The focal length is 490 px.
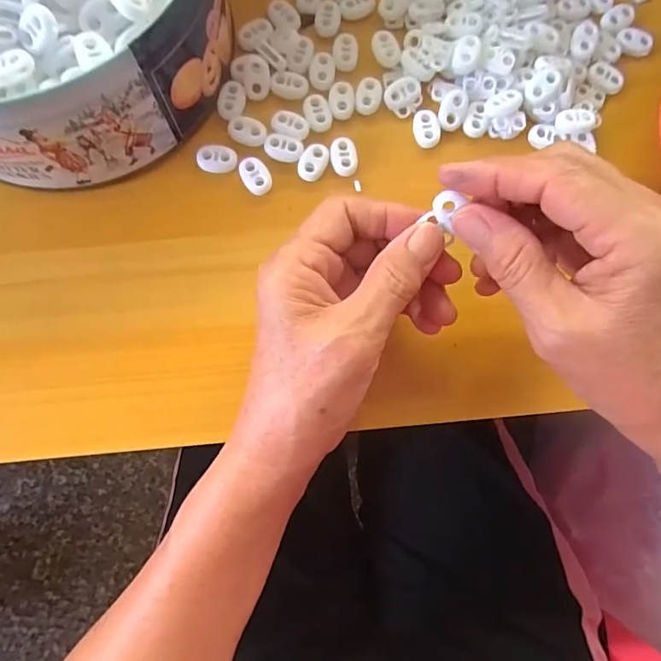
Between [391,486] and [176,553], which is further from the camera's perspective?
[391,486]

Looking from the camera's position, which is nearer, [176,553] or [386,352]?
[176,553]

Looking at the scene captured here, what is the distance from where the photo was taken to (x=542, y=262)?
195mm

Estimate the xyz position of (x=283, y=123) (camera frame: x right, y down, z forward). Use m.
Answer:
(-0.027, -0.119, 0.283)

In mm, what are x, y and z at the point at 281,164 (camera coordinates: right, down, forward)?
(-28, -96, 283)

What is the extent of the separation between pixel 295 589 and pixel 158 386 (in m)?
0.23

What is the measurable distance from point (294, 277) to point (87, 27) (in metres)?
0.15

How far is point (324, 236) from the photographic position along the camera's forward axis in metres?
0.21

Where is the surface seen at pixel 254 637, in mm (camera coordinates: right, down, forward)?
(-58, 234, 375)

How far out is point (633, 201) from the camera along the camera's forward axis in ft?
0.57

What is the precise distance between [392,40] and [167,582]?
1.026ft

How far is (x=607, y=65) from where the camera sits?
0.979ft

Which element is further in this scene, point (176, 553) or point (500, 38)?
point (500, 38)

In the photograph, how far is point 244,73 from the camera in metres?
0.28

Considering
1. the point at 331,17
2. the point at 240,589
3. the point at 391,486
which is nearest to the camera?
the point at 240,589

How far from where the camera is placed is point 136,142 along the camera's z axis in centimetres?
25.8

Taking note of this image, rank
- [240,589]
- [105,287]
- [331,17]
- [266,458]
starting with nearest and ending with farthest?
[266,458]
[240,589]
[105,287]
[331,17]

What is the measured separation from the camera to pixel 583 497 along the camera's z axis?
494mm

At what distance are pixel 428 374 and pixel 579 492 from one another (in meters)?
0.33

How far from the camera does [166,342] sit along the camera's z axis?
0.27 meters

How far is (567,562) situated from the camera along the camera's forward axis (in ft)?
1.28

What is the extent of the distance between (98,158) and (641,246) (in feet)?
0.83

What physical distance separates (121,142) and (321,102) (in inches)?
4.48
